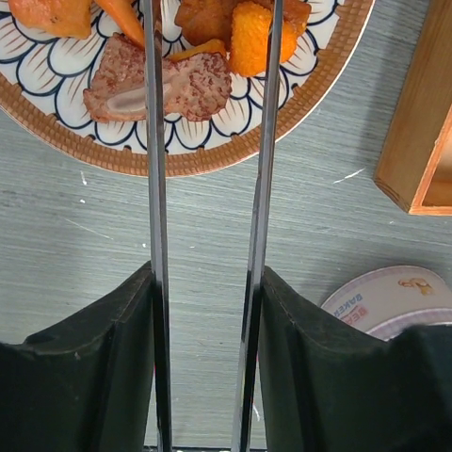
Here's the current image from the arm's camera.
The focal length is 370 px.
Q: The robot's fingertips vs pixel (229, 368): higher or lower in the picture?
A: higher
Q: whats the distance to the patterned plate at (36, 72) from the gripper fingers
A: 13.9 centimeters
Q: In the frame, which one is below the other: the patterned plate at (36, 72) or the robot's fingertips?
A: the robot's fingertips
